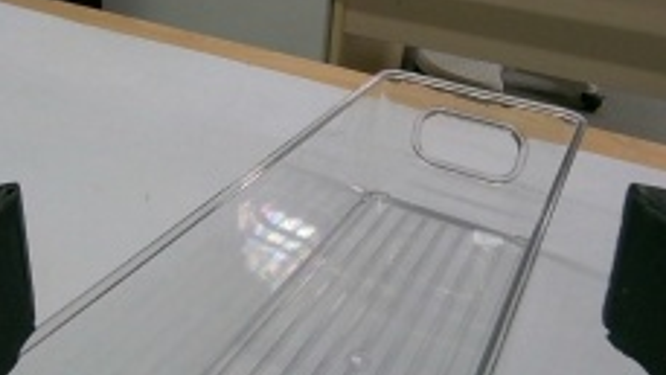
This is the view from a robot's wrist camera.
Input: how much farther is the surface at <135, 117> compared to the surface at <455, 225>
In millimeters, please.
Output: ~75 mm
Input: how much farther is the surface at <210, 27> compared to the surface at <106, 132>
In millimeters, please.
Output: ~1353 mm
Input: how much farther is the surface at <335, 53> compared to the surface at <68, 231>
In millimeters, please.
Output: ~1339 mm
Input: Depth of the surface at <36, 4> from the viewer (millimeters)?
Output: ~697 mm
